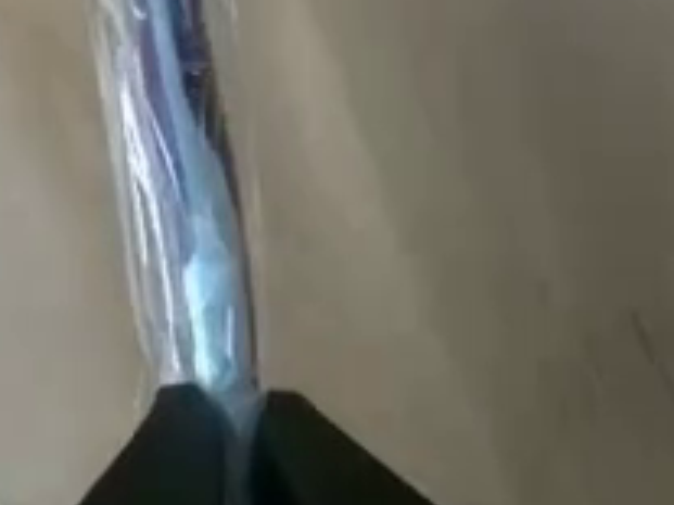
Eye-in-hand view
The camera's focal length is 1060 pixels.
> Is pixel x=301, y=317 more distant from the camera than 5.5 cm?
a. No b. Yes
b. Yes
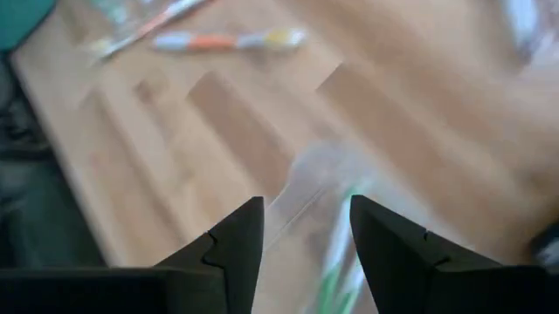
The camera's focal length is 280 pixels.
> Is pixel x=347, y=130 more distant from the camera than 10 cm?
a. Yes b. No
a. Yes
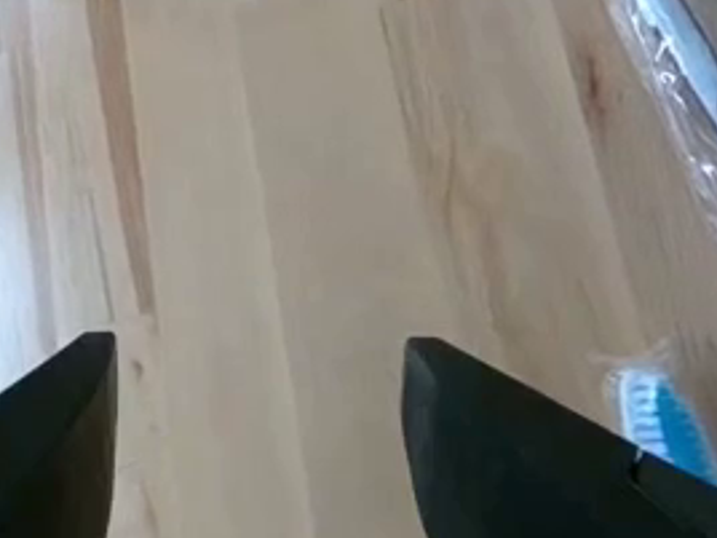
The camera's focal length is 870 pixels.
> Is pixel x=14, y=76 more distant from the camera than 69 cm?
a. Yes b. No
b. No
